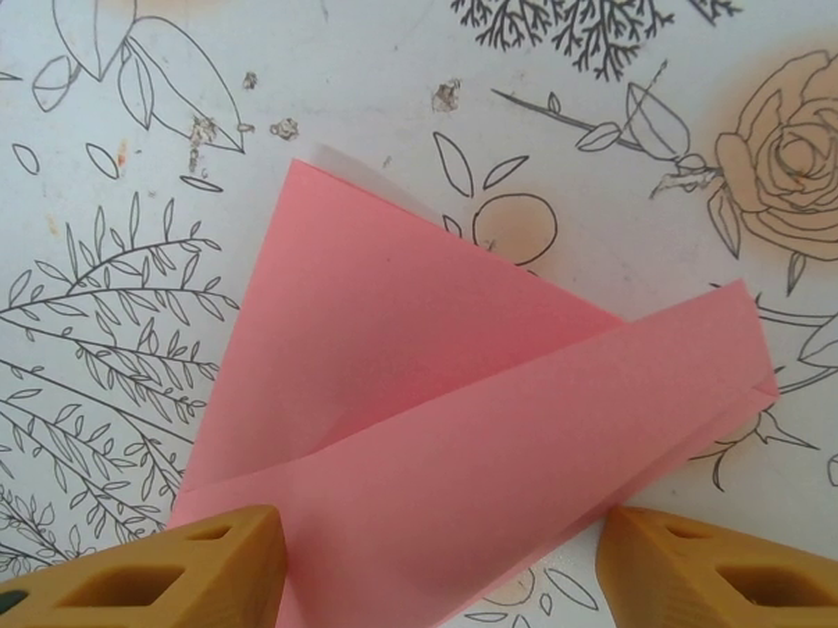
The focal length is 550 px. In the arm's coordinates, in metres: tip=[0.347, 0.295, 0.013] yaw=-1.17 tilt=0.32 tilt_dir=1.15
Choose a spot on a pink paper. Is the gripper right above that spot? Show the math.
Pink paper: pixel (437, 413)
Where the gripper would land: (449, 532)
Error right in the picture: about -0.003 m
Error up in the picture: about 0.022 m
Picture right, in the arm's axes = (cos(yaw), sin(yaw)) = (cos(-1.17), sin(-1.17)) = (0.390, -0.921)
Picture up, in the arm's axes = (-sin(yaw), cos(yaw)) = (0.921, 0.390)
Move = error right * picture right + error up * picture up = -0.003 * (0.390, -0.921) + 0.022 * (0.921, 0.390) = (0.019, 0.011) m
Target = tip + move = (0.347, 0.295) + (0.019, 0.011) = (0.366, 0.306) m
Length of the move = sqrt(0.019^2 + 0.011^2) = 0.022 m
Lined up (within 0.02 m)? 0.022 >= 0.02, so no
